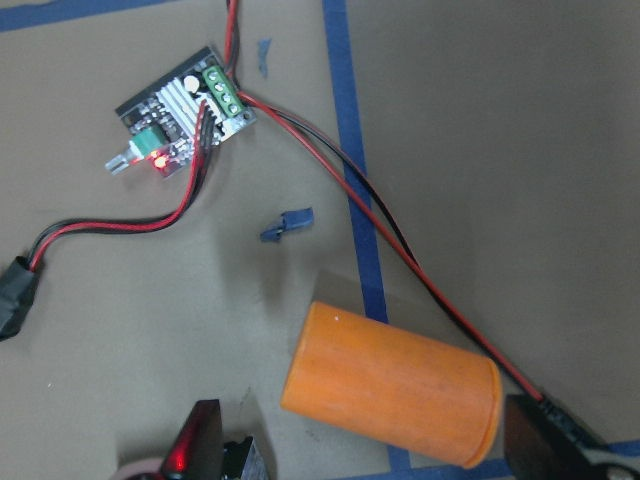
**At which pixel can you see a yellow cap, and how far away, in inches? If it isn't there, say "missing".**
missing

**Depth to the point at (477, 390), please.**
7.1 inches

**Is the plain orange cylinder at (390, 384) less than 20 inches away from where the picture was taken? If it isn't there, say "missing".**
Yes

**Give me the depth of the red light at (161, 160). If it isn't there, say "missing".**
8.1 inches

